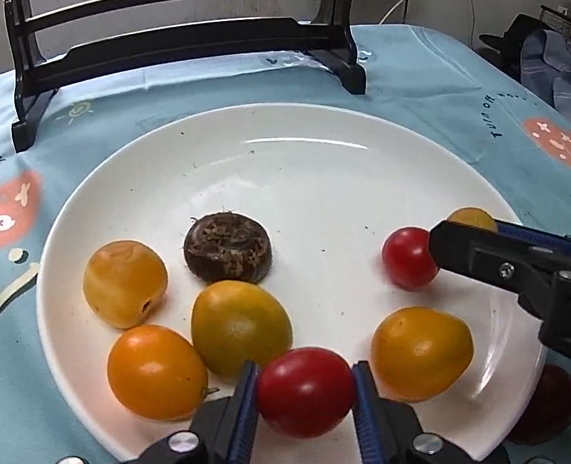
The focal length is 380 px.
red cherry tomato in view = true
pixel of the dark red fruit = (552, 401)
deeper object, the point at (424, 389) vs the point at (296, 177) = the point at (296, 177)
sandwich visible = false
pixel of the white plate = (304, 171)
